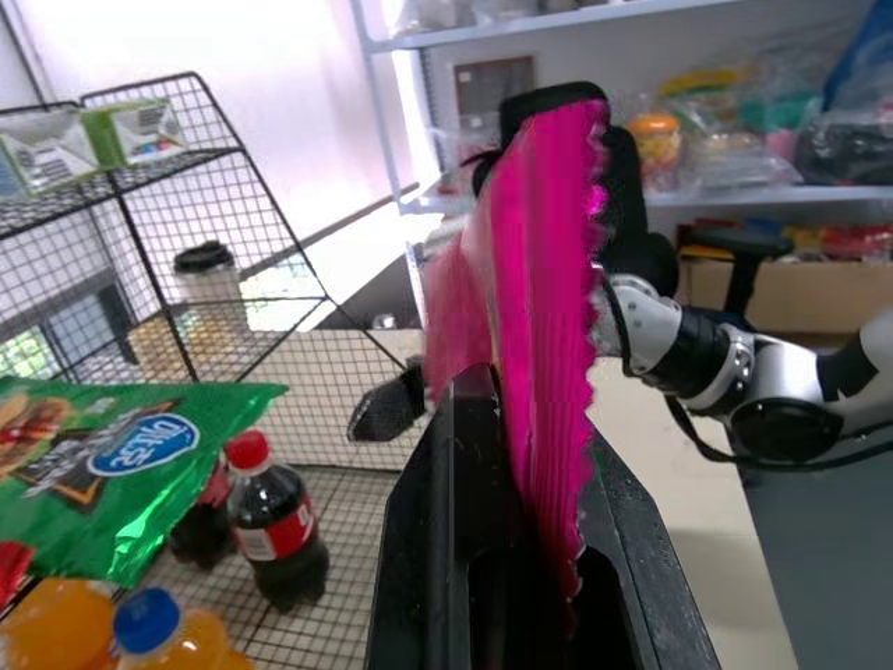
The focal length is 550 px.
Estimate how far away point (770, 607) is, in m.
0.380
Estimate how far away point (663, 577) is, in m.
0.062
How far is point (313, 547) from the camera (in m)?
0.420
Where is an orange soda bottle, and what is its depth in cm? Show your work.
Position in the image: (159, 635)
Edges: (115, 628), (225, 628)
Size in pixels = 225 - 115 = 110 px
True size: about 5.8 cm
Distance = focal length * true size / size in pixels = 550 * 5.8 / 110 = 29.0 cm
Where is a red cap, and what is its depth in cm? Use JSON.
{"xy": [246, 450], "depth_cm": 38.7}
